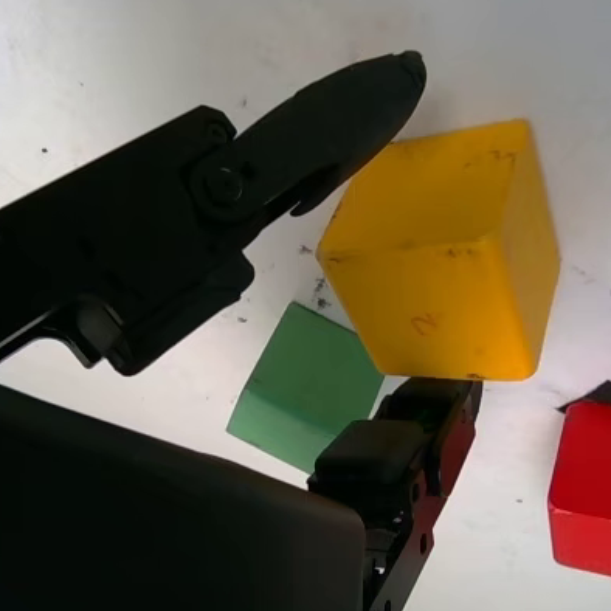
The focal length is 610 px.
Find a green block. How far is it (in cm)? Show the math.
Pixel: (315, 382)
Opposite edges: (277, 457), (344, 329)
Apparent size = √((344 - 277)² + (457 - 329)²) = 144 px
True size ≈ 6.1 cm
Distance from the camera = focal length × true size / apparent size = 610 × 6.1 / 144 = 25.8 cm
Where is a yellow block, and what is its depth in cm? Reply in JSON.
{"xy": [439, 250], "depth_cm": 13.7}
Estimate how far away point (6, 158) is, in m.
0.26
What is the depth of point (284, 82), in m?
0.18
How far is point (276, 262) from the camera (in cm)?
24.3
